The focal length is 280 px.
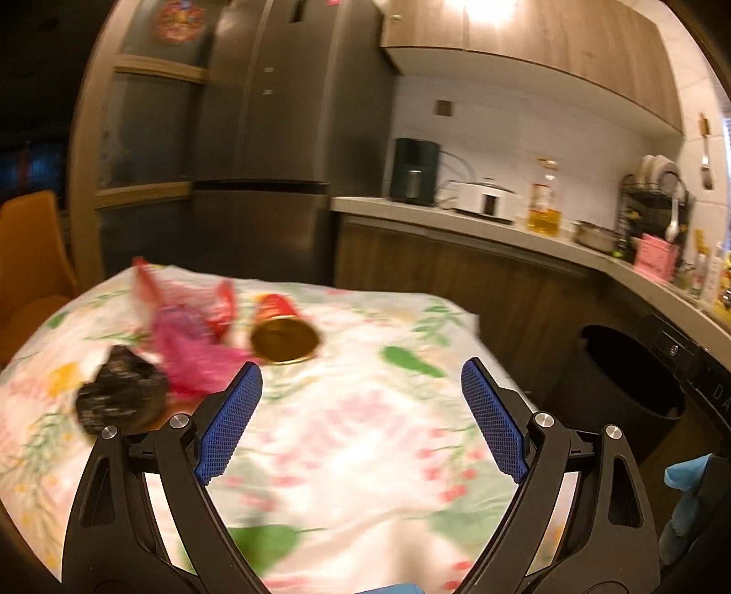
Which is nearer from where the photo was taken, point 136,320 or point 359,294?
point 136,320

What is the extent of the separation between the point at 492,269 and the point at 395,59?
1.09 m

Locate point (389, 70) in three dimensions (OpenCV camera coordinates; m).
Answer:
(0.131, -1.096, 1.060)

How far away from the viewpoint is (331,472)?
180mm

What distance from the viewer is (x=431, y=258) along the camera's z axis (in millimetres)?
903

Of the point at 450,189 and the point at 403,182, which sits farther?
the point at 450,189

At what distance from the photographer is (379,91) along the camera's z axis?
104.1cm

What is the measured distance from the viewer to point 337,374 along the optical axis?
29.2cm

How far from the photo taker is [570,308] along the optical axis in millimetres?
755

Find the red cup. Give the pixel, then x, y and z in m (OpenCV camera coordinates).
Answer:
(283, 331), at (-0.085, 0.043, 0.291)

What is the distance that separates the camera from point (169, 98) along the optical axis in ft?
2.65

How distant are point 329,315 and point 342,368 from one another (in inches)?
5.22

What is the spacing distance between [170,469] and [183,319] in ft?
0.61

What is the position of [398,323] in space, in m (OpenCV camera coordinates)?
(0.059, 0.053, 0.457)

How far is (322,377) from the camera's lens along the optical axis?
0.28 m

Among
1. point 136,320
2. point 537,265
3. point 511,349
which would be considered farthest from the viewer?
point 511,349

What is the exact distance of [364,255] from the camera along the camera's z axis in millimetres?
991

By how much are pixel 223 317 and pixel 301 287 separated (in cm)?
27.6
